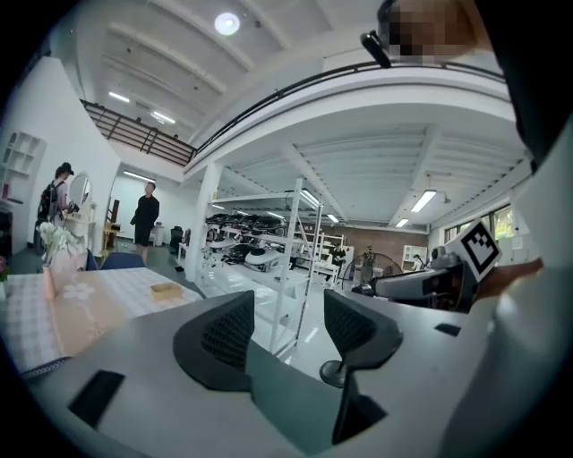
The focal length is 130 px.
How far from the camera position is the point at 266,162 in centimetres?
263.1

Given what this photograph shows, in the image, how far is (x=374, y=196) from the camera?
10.423 ft

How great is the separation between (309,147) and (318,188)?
115.8cm

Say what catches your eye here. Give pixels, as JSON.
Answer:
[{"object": "container", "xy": [166, 288]}]

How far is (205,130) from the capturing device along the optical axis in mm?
4537

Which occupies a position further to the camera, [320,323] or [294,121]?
[320,323]

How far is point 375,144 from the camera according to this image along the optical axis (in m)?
1.57

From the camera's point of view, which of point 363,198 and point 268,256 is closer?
point 268,256

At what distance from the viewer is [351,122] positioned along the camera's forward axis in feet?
3.67

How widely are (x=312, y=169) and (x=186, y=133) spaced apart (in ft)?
24.94

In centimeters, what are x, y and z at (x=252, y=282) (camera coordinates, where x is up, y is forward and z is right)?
(-88.4, 205.8, -60.1)

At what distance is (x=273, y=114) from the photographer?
144.3 cm

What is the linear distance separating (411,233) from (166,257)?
28.208 feet

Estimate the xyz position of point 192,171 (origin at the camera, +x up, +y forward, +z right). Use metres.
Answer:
(1.546, 3.072, -2.621)

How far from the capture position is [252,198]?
59.65 inches

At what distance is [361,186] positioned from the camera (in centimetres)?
286.9

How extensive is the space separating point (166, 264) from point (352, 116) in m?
4.44
